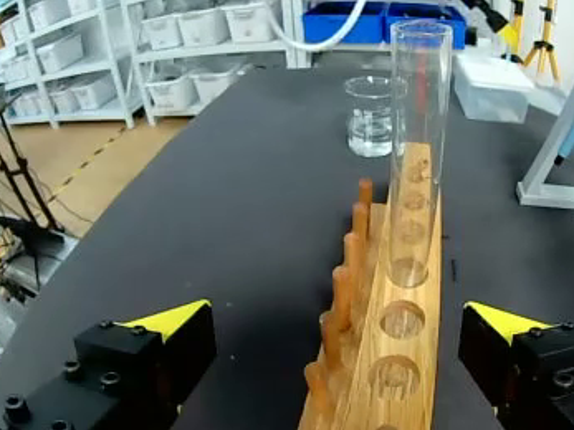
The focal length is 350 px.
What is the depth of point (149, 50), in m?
2.06
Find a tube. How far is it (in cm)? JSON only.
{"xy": [419, 42], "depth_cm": 10.2}
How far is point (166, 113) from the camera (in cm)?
221.2
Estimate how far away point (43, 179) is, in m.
1.84
